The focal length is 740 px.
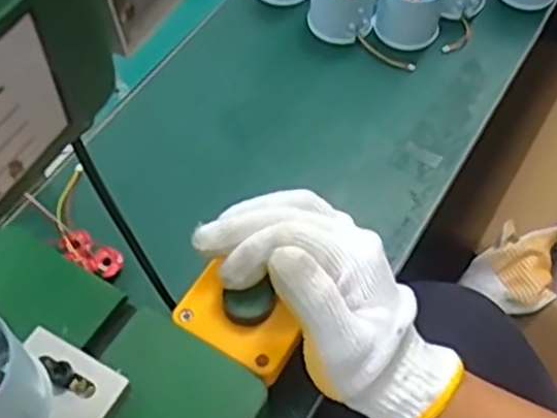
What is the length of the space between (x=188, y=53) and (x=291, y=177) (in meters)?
0.15

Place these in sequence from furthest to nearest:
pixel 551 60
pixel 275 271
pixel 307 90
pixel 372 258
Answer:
pixel 551 60
pixel 307 90
pixel 372 258
pixel 275 271

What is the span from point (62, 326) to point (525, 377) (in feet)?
0.92

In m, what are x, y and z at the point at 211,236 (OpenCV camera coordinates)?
(-0.037, 0.015, 0.412)

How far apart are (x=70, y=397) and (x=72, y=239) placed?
147mm

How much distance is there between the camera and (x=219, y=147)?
22.43 inches

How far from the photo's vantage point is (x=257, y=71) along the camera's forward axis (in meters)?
0.61

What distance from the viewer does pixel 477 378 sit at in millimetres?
437

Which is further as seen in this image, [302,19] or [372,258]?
[302,19]

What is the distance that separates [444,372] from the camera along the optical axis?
41.5cm

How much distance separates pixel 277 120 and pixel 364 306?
224 mm

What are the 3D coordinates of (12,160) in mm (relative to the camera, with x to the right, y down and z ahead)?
(-55, -10, 155)

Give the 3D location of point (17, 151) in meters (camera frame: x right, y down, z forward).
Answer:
(-0.054, -0.012, 0.155)

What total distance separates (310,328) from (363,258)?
0.169 ft

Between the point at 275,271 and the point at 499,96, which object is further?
the point at 499,96

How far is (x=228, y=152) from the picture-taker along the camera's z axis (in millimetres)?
568

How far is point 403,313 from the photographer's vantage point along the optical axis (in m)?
0.40

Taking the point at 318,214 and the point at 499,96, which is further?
the point at 499,96

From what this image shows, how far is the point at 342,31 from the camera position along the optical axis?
60.8 centimetres

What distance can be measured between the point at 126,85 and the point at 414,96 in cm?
22.9

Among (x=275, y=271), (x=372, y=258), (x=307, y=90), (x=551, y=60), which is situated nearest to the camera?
(x=275, y=271)

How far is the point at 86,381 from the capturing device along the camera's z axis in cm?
38.2

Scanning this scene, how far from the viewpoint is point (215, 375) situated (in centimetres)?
39.6
